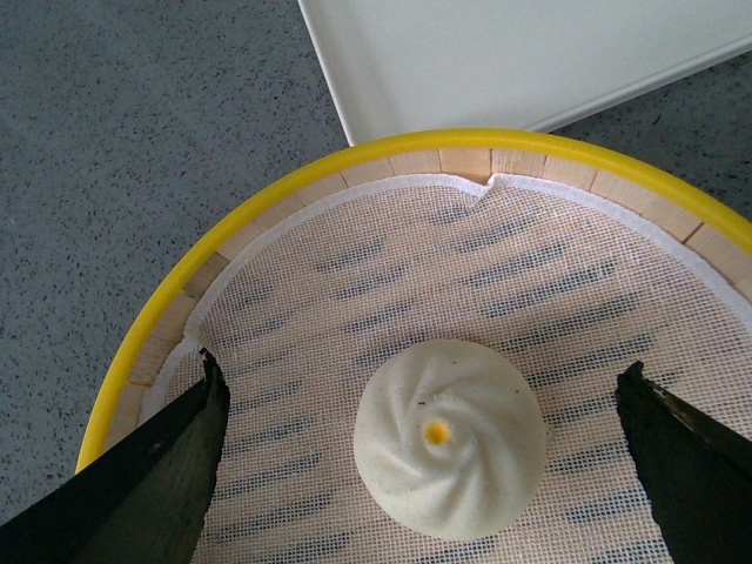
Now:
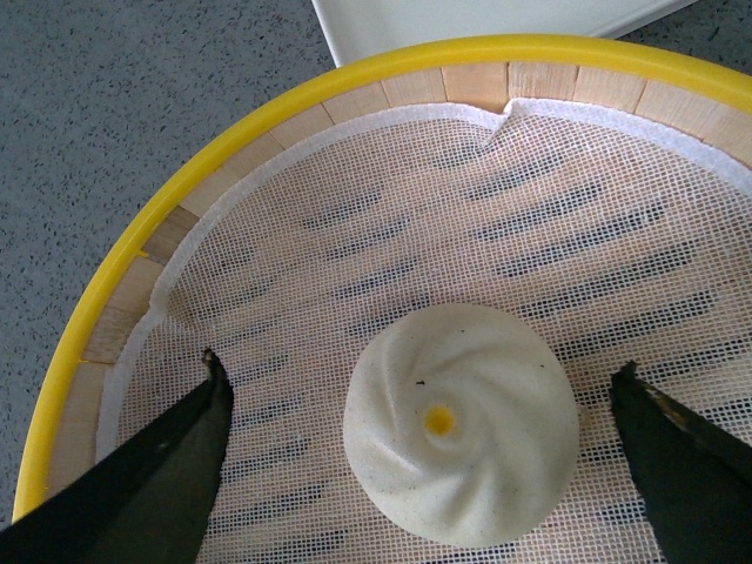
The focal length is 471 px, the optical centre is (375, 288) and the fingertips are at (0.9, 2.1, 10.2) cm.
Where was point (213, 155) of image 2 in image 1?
[248, 211]
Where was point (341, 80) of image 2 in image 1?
[357, 155]
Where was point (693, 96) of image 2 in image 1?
[632, 184]
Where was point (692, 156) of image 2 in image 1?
[634, 226]
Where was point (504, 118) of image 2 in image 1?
[488, 188]
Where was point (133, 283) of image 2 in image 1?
[172, 316]
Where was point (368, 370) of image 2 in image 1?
[376, 393]
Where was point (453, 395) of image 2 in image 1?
[447, 413]
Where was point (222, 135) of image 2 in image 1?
[256, 195]
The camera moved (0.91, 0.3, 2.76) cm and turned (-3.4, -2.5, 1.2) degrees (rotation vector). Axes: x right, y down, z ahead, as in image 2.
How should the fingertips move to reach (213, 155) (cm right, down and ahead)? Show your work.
Match in image 1: (248, 211)
Lens distortion: small
With the camera's turn undone = (248, 211) rotated by (3.4, 2.5, -1.2) degrees = (267, 185)
Shift in x = 267 - 213 = 54 px
Pixels from centre = 267 - 375 = -108 px
Depth = (focal length * move right - pixels from centre * move ahead) / shift = (471 * 0.91 - (-108) * 2.76) / 54 = (428.61 - (-298.08)) / 54 = 726.69 / 54 = 13.5 cm
Right of the camera = (x - centre x) * depth / focal length = (213 - 375) * 13.5 / 471 = -4.6 cm
Down from the camera = (y - centre y) * depth / focal length = (155 - 288) * 13.5 / 471 = -3.8 cm
From the fingertips = (right, down, depth) - fingertips = (-4.6, -3.8, 13.5) - (0.9, 2.1, 10.2) = (-5.5, -5.9, 3.3) cm
Is that point where the fingertips would close? no
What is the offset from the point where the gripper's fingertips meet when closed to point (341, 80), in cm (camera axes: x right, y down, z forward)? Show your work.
Match in image 1: (357, 155)
Lens distortion: small
With the camera's turn undone = (357, 155) rotated by (3.4, 2.5, -1.2) degrees = (374, 125)
Shift in y = 125 - 80 = 45 px
Pixels from centre = 125 - 288 = -163 px
Depth = (focal length * move down - pixels from centre * move ahead) / shift = (471 * 0.3 - (-163) * 2.76) / 45 = (141.3 - (-449.88)) / 45 = 591.18 / 45 = 13.1 cm
Right of the camera = (x - centre x) * depth / focal length = (341 - 375) * 13.1 / 471 = -0.9 cm
Down from the camera = (y - centre y) * depth / focal length = (80 - 288) * 13.1 / 471 = -5.8 cm
From the fingertips = (right, down, depth) - fingertips = (-0.9, -5.8, 13.1) - (0.9, 2.1, 10.2) = (-1.8, -7.9, 2.9) cm
Is that point where the fingertips would close? no
